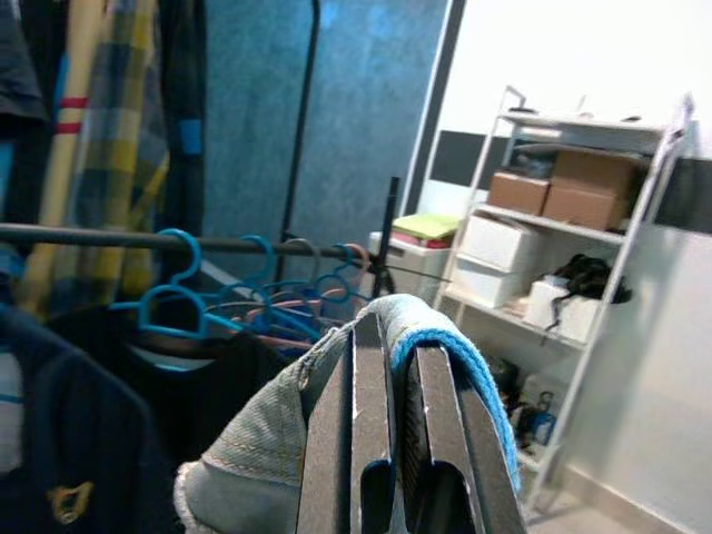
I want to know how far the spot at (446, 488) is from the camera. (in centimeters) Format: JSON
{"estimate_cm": 6.7}
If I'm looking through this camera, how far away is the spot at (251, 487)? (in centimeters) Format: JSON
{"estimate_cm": 12.4}
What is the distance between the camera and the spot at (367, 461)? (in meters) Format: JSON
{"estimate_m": 0.066}
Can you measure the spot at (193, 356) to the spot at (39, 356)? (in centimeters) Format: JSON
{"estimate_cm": 16.1}
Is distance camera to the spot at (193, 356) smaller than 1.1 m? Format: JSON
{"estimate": true}
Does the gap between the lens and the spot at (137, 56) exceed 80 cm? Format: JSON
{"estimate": false}
